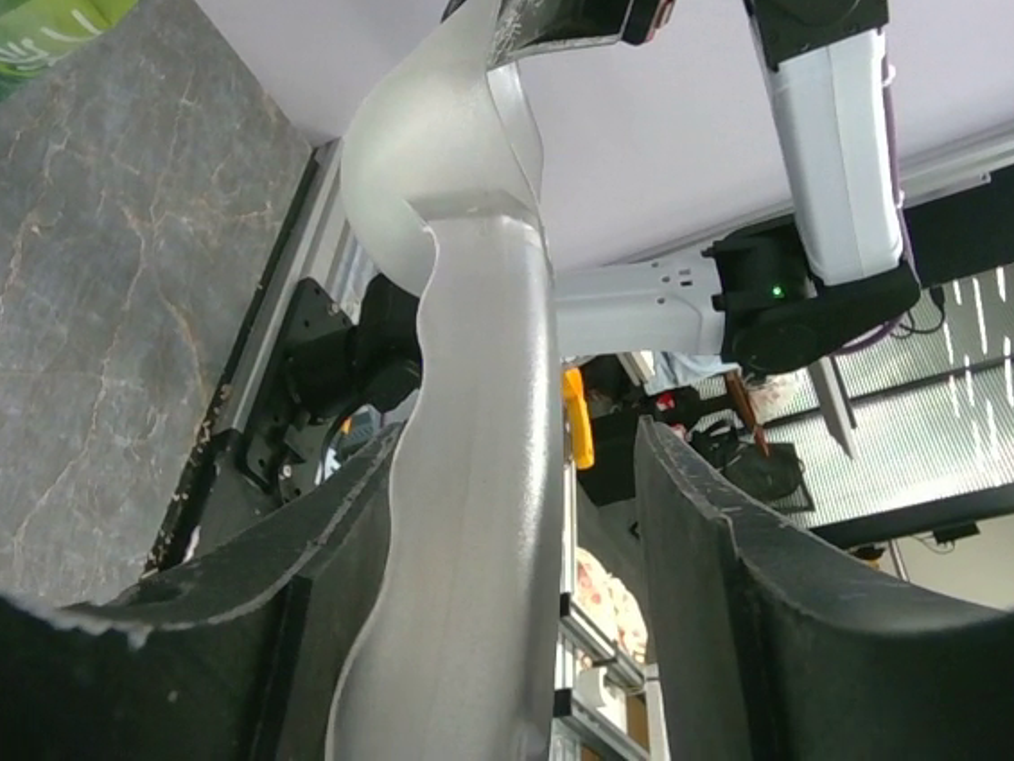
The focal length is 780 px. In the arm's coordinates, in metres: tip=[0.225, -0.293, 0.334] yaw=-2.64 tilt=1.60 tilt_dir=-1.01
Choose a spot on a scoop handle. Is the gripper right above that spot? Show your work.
Scoop handle: at (472, 420)
Spot straight below the gripper: left of the picture
Offset right in the picture ≈ -0.016 m (measured in the arm's xy plane; from this camera angle, the point appears right of the landing spot)
Offset up in the picture ≈ -0.008 m
Picture right, in the arm's axes = (cos(yaw), sin(yaw)) = (cos(-2.64), sin(-2.64)) = (-0.877, -0.481)
Picture up, in the arm's axes = (-sin(yaw), cos(yaw)) = (0.481, -0.877)
Move = offset right * picture right + offset up * picture up = -0.016 * (-0.877, -0.481) + (-0.008) * (0.481, -0.877) = (0.010, 0.015) m
Target = tip + move = (0.225, -0.293) + (0.010, 0.015) = (0.235, -0.278) m
Length of the move = sqrt(0.010^2 + 0.015^2) = 0.018 m
Lined up (within 0.02 m)? 0.018 < 0.02, so yes
